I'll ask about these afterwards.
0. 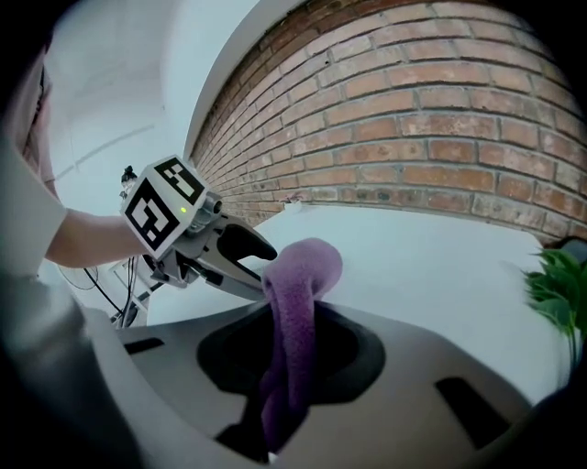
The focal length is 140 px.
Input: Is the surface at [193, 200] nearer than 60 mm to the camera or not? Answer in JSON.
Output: {"estimate": false}
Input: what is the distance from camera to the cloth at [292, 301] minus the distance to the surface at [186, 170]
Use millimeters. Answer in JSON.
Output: {"estimate_mm": -41}
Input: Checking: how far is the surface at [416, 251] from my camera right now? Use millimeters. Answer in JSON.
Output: {"estimate_mm": 187}
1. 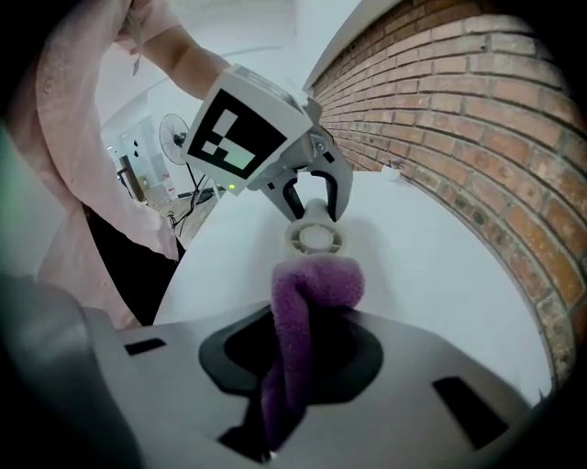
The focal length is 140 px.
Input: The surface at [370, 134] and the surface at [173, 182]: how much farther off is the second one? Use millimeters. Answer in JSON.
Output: {"estimate_mm": 1523}
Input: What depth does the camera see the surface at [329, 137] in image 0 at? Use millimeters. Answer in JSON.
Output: {"estimate_mm": 350}
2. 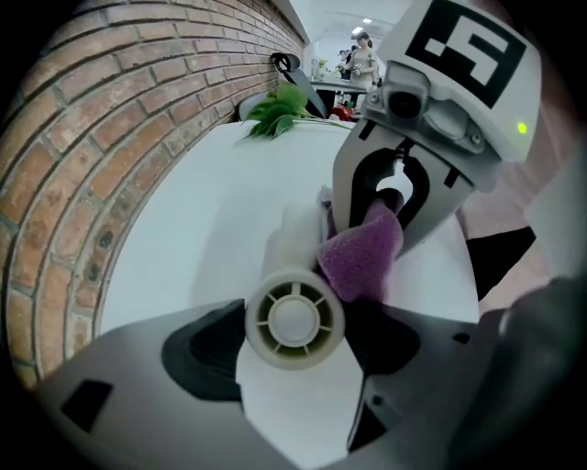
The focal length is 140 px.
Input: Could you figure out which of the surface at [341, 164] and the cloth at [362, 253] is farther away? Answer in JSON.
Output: {"estimate": "surface at [341, 164]"}
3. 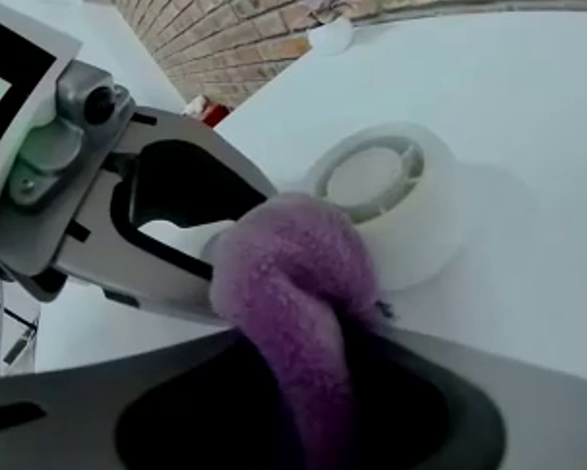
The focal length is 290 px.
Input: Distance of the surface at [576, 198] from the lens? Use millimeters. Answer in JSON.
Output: {"estimate_mm": 98}
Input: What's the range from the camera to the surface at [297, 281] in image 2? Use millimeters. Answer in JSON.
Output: {"estimate_mm": 91}
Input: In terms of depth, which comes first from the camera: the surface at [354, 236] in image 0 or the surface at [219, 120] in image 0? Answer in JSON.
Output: {"estimate": "surface at [354, 236] in image 0"}
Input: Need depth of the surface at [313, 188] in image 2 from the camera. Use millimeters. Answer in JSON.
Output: {"estimate_mm": 189}
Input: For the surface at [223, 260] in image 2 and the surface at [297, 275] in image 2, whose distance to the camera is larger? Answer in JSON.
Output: {"estimate": "surface at [223, 260] in image 2"}
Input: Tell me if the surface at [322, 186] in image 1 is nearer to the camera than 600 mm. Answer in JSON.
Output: {"estimate": true}
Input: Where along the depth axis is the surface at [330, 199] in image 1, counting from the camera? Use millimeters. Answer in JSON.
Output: {"estimate_mm": 174}
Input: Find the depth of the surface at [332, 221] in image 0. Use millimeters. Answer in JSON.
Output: {"estimate_mm": 369}
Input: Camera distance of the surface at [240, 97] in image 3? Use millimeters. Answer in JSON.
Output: {"estimate_mm": 993}
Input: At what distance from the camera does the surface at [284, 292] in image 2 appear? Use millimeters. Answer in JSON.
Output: {"estimate_mm": 93}
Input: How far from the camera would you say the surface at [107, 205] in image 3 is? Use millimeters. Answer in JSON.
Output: {"estimate_mm": 117}
